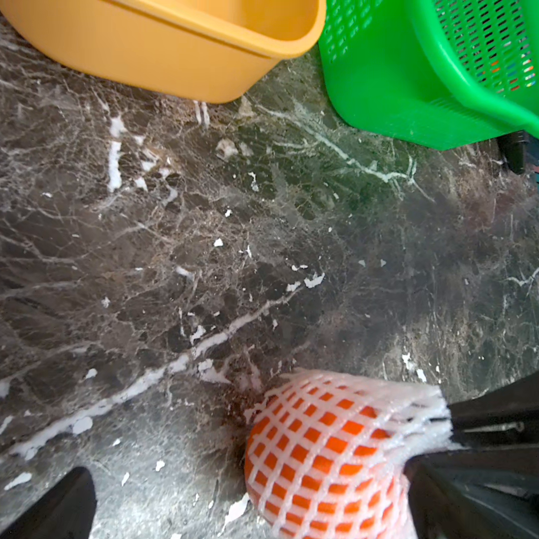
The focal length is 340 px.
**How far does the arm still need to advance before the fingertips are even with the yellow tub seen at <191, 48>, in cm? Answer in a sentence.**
Looking down the gripper's axis, the fingertips are behind the yellow tub seen at <191, 48> by 11.8 cm.

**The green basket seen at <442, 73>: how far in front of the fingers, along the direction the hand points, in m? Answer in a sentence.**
Along the tool axis, the green basket seen at <442, 73> sits beyond the tool tip by 0.160 m.

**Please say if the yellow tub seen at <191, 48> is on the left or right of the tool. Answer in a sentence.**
Aligning the TCP with the yellow tub seen at <191, 48> requires a shift to the left.

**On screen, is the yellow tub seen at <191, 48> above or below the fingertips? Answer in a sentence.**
In the image, the yellow tub seen at <191, 48> is above the fingertips.

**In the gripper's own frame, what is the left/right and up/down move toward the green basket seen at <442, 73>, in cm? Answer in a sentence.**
The alignment correction needed for the green basket seen at <442, 73> in the gripper's own frame is 11.0 cm right and 10.5 cm up.

